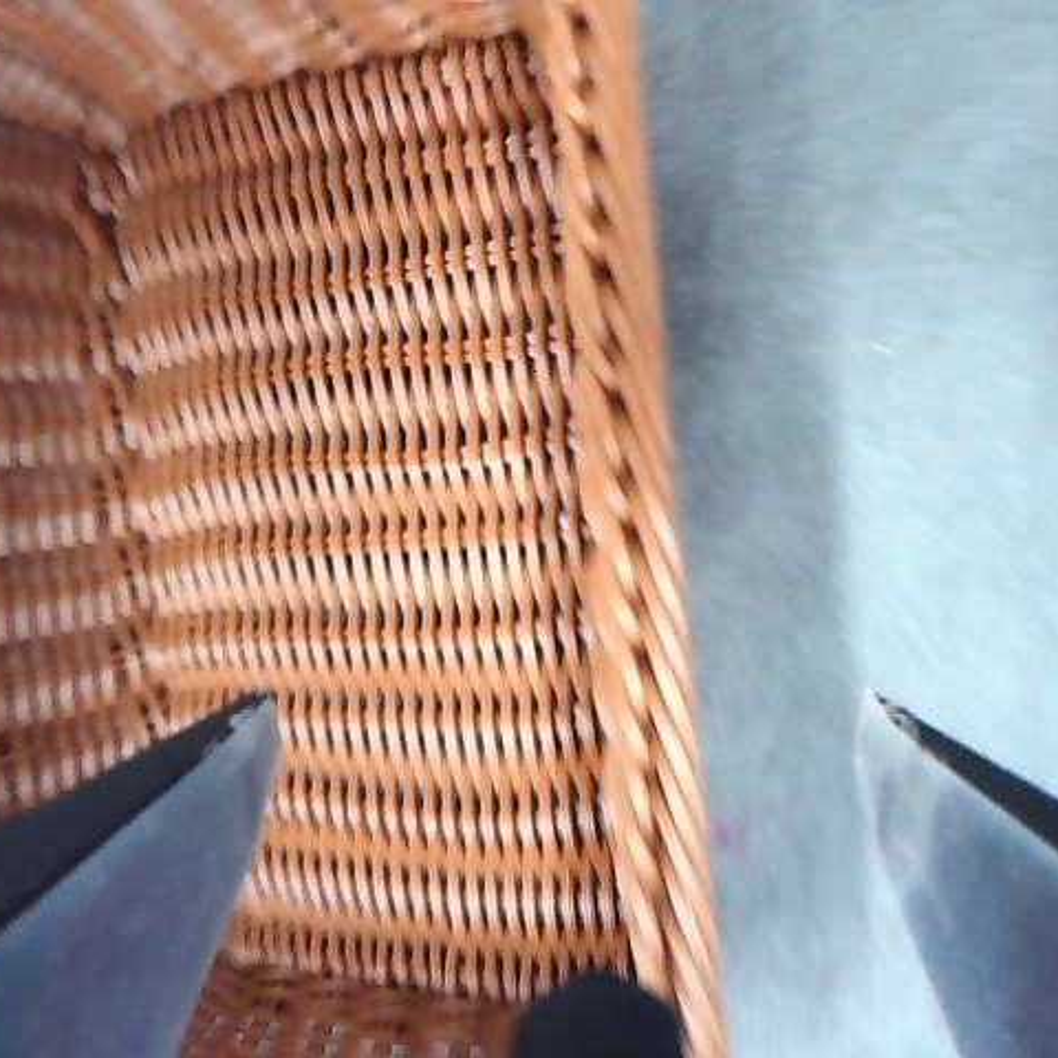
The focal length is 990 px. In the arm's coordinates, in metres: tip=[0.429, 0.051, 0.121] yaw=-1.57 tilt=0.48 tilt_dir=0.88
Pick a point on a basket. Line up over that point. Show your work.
Basket: pixel (267, 329)
Going straight down, the gripper lands at: (662, 666)
Offset right in the image ≈ -0.114 m
Offset up in the image ≈ 0.064 m
Image right, in the arm's axes = (cos(yaw), sin(yaw)) = (cos(-1.57), sin(-1.57)) = (0.001, -1.000)
Image up, in the arm's axes = (-sin(yaw), cos(yaw)) = (1.000, 0.001)
Move = offset right × image right + offset up × image up = -0.114 × (0.001, -1.000) + 0.064 × (1.000, 0.001) = (0.064, 0.114) m
Goal = tip + move = (0.429, 0.051) + (0.064, 0.114) = (0.493, 0.165) m
Length of the move = √(0.064² + 0.114²) = 0.131 m
Lined up before moving (within 0.02 m)? 0.131 ≥ 0.02, so no
